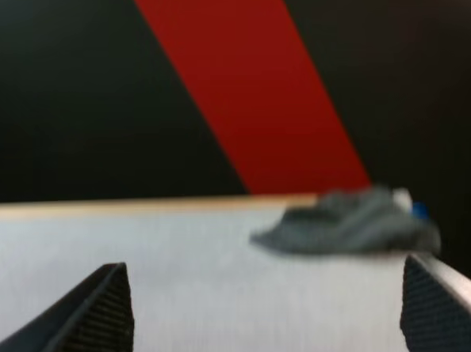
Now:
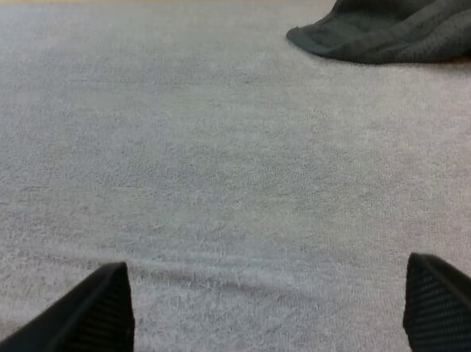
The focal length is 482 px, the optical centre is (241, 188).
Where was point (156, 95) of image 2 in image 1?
[150, 294]
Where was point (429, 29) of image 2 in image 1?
[354, 229]
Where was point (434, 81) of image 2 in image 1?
[364, 268]
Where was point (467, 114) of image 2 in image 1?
[391, 293]
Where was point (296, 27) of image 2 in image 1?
[255, 232]
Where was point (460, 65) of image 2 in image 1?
[381, 254]
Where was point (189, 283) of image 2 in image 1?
out of view
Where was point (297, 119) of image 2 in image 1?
[266, 305]
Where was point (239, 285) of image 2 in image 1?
out of view
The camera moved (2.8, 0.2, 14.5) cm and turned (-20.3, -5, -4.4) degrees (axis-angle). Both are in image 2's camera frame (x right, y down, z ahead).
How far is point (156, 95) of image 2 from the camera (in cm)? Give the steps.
In image 1: (150, 294)
Lens distortion: small
Corrected for the turn = (150, 294) rotated by (20.3, 5, 4.4) degrees = (193, 115)
Parallax in x = 193 - 156 = 37 px
Pixels from centre = 193 - 241 = -48 px
Depth = (focal length * move right - pixels from centre * move ahead) / parallax = (482 * 2.8 - (-48) * 14.5) / 37 = (1349.6 - (-696)) / 37 = 2045.6 / 37 = 55.3 cm
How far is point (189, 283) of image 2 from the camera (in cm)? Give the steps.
In image 1: out of view, so can't triangulate
Estimated depth: about 37.5 cm
